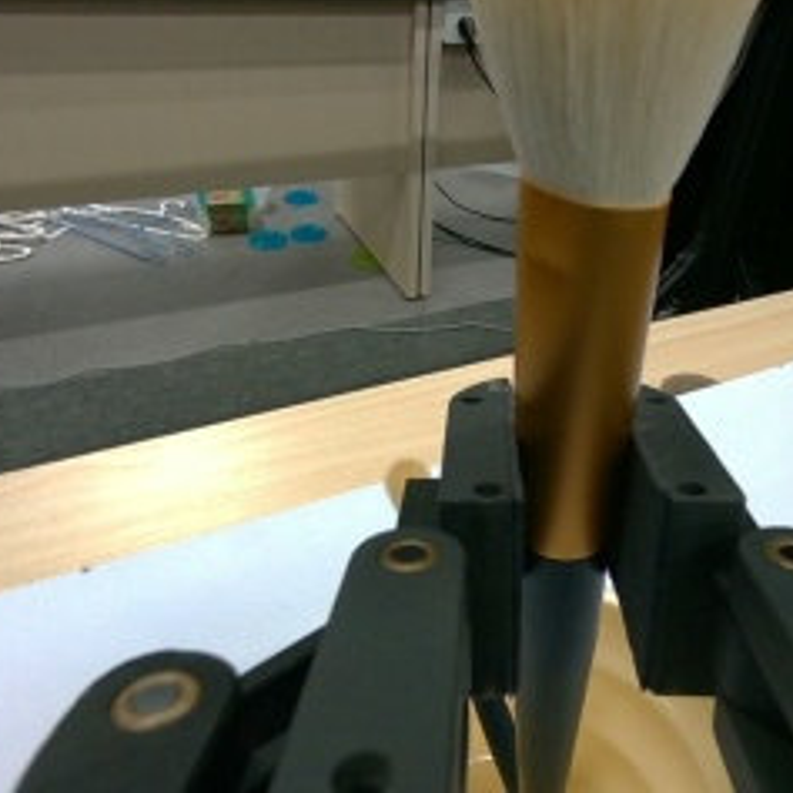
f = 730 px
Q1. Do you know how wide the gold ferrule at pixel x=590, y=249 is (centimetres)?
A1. 1.4 cm.

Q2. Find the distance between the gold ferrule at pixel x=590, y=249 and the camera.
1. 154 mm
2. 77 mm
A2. 2

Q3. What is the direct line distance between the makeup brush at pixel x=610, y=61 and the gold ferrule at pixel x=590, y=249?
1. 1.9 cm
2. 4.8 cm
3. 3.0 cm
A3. 1

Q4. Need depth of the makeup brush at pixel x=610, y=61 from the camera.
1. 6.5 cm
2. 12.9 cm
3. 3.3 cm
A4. 1

